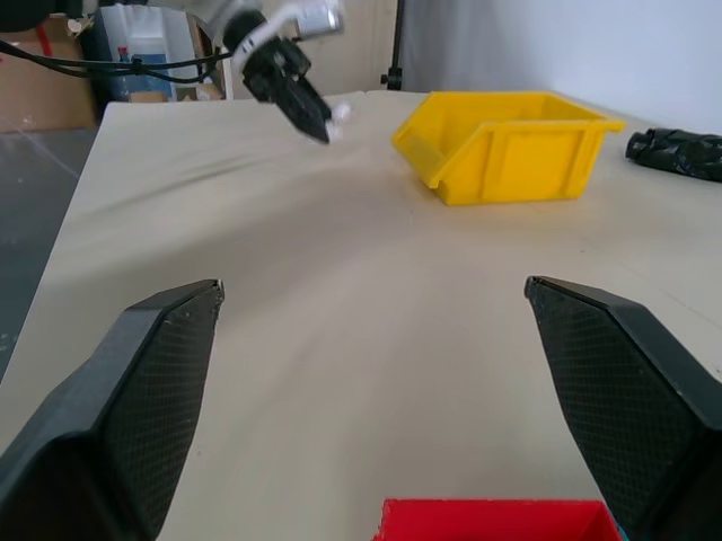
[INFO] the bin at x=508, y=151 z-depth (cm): 37.7
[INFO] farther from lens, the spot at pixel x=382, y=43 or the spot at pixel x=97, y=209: spot at pixel x=382, y=43
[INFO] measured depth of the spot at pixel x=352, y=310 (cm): 27.8
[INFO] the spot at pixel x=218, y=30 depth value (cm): 38.7
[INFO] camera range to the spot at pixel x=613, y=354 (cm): 7.0
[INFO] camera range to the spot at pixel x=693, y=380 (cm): 6.1
